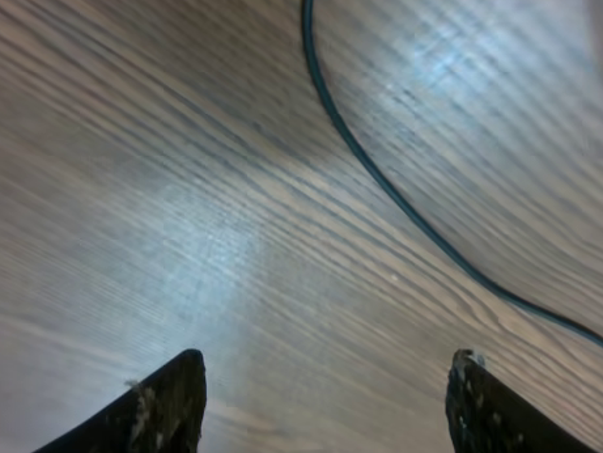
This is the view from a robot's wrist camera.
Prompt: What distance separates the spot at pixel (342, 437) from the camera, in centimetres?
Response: I'd say 28.8 centimetres.

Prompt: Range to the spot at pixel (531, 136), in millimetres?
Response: I'd say 178 millimetres.

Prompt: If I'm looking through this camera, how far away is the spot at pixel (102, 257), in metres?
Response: Roughly 0.221 metres from the viewpoint.

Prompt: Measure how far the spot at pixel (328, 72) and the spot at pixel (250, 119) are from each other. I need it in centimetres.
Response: Close to 3.8 centimetres.

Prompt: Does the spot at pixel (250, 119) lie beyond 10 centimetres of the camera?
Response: yes

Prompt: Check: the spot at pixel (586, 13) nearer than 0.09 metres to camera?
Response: no

